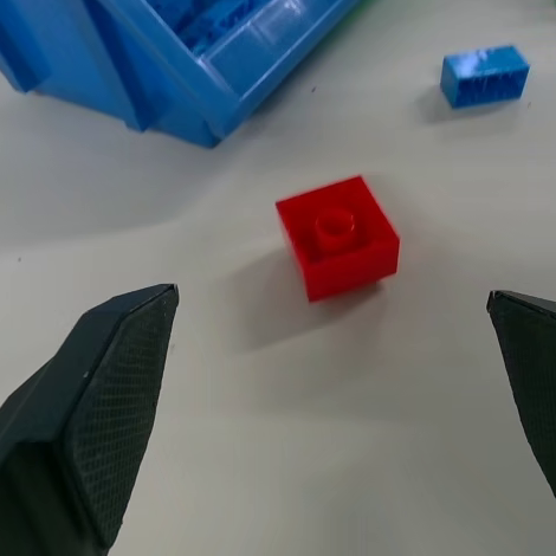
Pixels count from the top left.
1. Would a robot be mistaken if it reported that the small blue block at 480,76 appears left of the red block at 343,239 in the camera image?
yes
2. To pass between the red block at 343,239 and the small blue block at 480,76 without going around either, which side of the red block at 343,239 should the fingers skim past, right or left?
right
